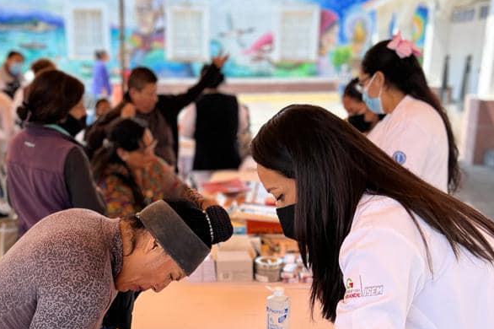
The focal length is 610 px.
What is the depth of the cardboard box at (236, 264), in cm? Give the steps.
Edge pixels: (215, 266), (253, 266)
Physical size ≈ 14.8 cm
Size in pixels = 253 - 215 = 38 px
Distance from the camera = focal length × physical size / size in pixels = 610 × 14.8 / 38 = 237.6 cm
